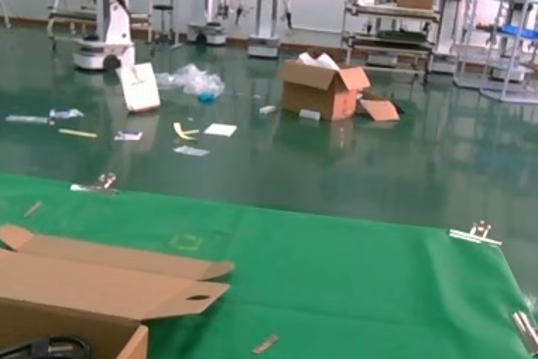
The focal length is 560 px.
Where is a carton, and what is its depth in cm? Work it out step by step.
Pixel: (321, 89)
Endpoints: (283, 87), (356, 94)
Span in pixels = √((356 - 283)² + (94 - 87)²) = 73 px
Physical span ≈ 62.7 cm
Distance from the camera = focal length · physical span / span in pixels = 560 · 62.7 / 73 = 481.0 cm
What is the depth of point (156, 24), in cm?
692.0
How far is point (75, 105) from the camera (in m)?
4.40
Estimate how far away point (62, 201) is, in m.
0.84
